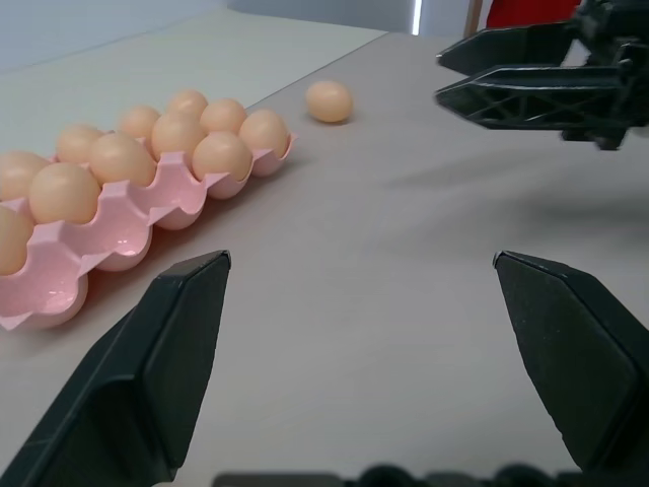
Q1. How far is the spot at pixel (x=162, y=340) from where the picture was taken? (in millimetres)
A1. 63 millimetres.

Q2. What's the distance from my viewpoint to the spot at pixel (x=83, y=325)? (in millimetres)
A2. About 215 millimetres from the camera.

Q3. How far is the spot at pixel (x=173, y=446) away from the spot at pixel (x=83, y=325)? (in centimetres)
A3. About 18 centimetres, straight-line.

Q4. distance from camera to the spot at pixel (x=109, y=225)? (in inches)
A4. Maybe 10 inches.

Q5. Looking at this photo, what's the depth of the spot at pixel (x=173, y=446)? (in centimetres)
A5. It's about 7 centimetres away.

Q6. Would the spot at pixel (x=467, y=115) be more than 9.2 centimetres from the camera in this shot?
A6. yes

